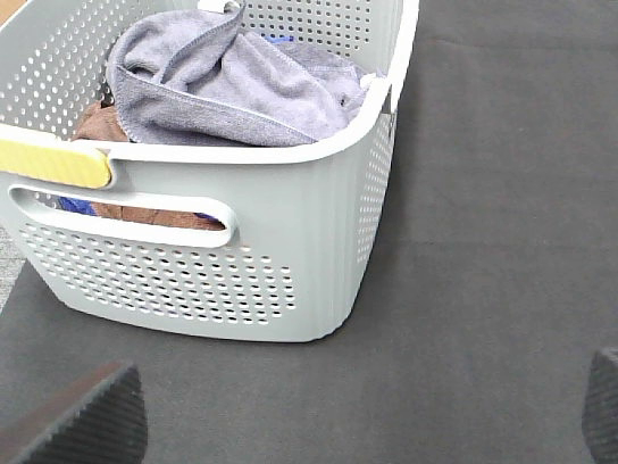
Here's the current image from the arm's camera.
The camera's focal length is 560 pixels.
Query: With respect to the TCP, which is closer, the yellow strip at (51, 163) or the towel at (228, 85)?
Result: yellow strip
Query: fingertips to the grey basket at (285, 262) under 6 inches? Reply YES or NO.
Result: NO
